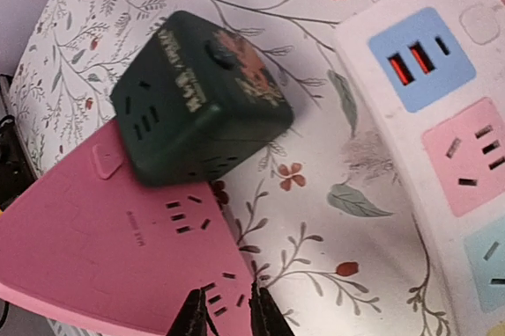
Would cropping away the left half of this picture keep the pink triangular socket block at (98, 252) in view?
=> no
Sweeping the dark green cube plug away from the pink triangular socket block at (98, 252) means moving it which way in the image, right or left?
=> right
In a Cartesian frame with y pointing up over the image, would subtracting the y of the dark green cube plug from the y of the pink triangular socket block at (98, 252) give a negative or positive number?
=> negative
